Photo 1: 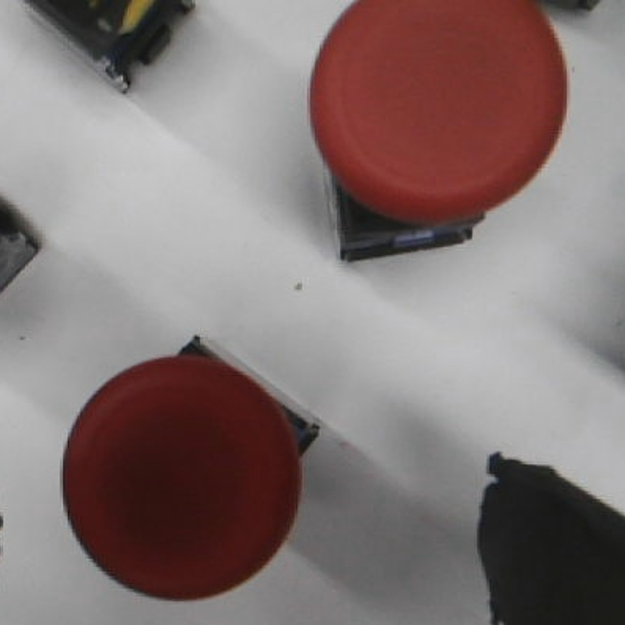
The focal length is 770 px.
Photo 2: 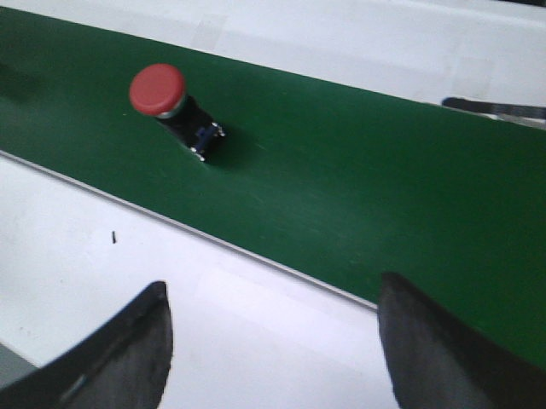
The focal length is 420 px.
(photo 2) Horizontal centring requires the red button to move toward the right.
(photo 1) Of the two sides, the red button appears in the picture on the left.
